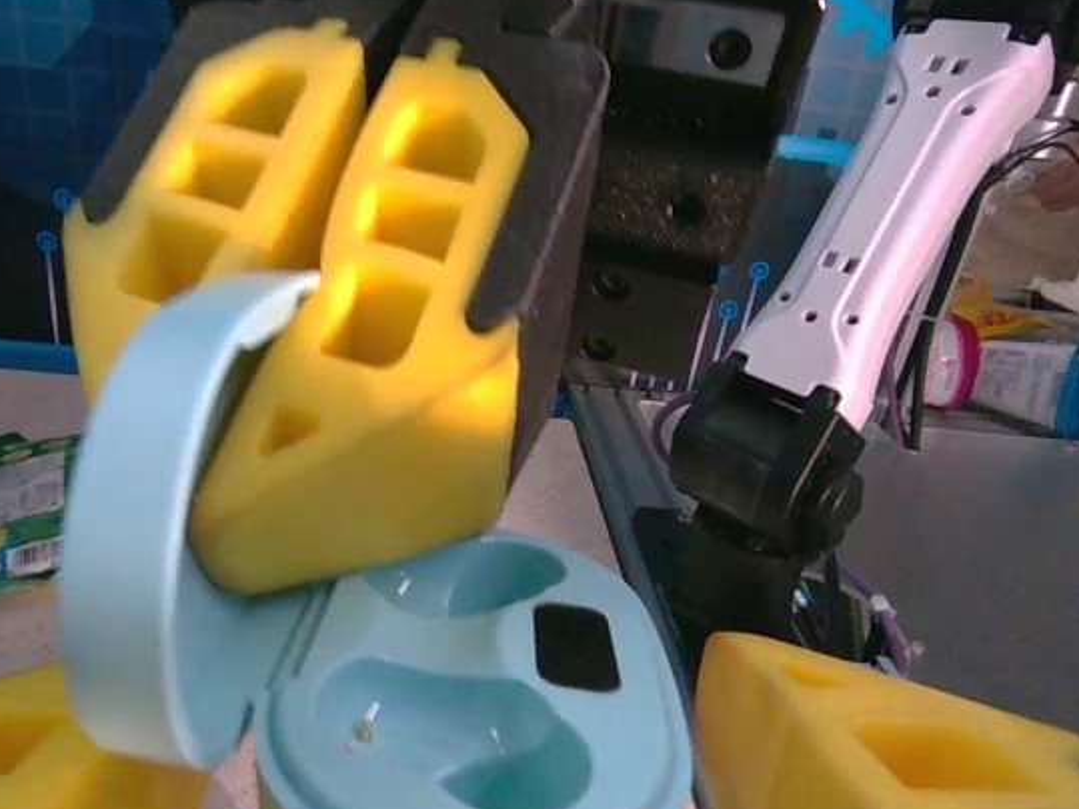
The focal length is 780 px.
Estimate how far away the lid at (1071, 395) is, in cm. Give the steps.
True size ≈ 7.7 cm
Endpoints: (1071, 357), (1071, 437)
Size in the image = 437 - 357 = 80 px
Depth = focal length · true size / size in the image = 780 · 7.7 / 80 = 75.1 cm
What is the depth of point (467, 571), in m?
0.091
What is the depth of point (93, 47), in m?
0.610
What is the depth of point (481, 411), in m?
0.079
